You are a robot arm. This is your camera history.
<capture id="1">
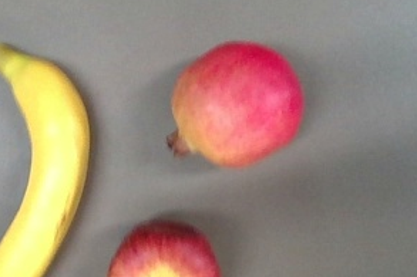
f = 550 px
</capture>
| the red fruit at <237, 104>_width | 3.1 inches |
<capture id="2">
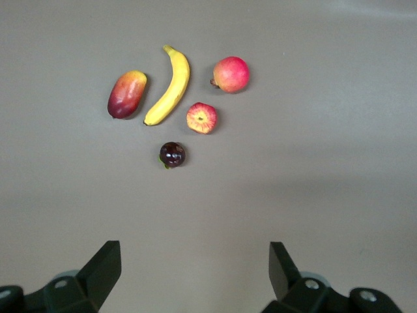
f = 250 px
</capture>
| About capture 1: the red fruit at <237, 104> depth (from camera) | 12.0 inches |
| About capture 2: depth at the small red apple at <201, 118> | 21.8 inches |
